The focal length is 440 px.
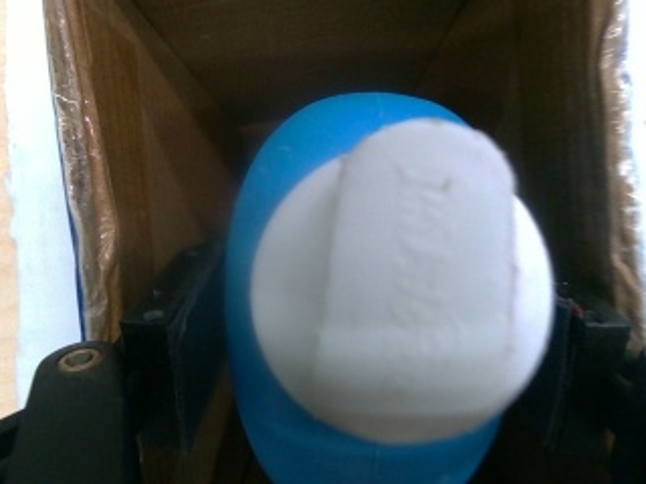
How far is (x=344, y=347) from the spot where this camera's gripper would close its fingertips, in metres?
0.06

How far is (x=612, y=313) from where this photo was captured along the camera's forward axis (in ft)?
0.22

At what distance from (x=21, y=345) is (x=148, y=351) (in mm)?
249

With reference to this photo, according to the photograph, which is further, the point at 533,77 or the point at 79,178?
the point at 533,77

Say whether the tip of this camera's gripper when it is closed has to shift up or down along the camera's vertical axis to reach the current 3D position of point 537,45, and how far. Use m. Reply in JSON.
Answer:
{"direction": "up", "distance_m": 0.050}

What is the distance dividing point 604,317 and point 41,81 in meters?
0.30

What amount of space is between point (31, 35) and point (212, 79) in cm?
16.9

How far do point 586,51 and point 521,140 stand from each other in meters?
0.03

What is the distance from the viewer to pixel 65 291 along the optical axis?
0.823 feet

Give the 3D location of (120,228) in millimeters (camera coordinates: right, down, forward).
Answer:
(-41, -3, 86)

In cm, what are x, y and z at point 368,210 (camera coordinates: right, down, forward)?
(0.6, -0.4, 6.1)

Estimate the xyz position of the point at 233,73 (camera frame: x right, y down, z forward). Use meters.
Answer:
(-0.033, -0.062, 0.161)

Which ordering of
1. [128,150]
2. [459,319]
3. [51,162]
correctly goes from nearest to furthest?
[459,319] → [128,150] → [51,162]

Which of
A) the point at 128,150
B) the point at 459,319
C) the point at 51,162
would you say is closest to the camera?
the point at 459,319

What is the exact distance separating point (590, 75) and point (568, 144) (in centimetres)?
1.3

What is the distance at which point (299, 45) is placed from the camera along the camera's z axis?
0.478 feet

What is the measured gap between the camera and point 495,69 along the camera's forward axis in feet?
0.38

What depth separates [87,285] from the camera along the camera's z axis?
0.07m

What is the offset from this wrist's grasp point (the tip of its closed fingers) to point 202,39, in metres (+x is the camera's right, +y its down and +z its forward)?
(-0.042, -0.069, 0.017)

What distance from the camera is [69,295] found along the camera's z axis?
251mm

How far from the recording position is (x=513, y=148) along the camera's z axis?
11.0 cm

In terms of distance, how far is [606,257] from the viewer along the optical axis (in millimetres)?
76

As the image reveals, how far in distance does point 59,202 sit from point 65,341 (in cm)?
8.2

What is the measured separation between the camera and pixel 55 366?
63 mm

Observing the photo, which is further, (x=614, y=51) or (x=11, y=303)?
(x=11, y=303)

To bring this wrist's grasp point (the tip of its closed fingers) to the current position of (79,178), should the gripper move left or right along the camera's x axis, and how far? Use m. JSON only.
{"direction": "left", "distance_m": 0.050}

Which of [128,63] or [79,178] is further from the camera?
[128,63]
